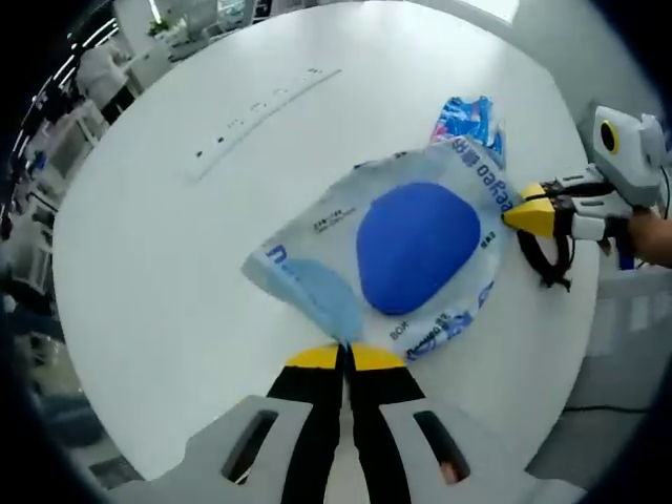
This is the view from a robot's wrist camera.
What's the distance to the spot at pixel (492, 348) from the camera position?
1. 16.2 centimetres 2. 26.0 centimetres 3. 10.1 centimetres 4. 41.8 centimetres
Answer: 1
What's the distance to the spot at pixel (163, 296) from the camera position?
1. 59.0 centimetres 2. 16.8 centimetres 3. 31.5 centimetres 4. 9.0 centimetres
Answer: 2
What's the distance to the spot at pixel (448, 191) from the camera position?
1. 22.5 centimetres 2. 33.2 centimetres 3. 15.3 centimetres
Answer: 3
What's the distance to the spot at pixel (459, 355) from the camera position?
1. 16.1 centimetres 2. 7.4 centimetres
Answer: 1
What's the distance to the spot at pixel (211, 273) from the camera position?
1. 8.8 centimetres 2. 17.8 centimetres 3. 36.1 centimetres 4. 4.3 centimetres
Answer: 2
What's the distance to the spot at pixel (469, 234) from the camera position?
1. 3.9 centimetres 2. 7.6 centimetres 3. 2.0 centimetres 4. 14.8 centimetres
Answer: 4
